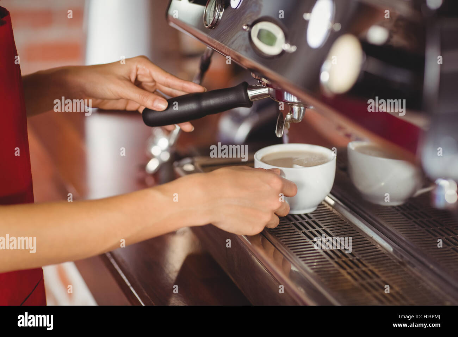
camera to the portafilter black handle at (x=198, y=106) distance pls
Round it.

Approximately 83 cm

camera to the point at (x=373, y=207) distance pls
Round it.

Approximately 85 cm

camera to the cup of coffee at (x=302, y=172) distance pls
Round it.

Approximately 81 cm

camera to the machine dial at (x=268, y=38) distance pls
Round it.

Approximately 70 cm

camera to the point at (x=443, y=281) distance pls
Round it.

Approximately 71 cm

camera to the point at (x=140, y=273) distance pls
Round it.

Approximately 87 cm

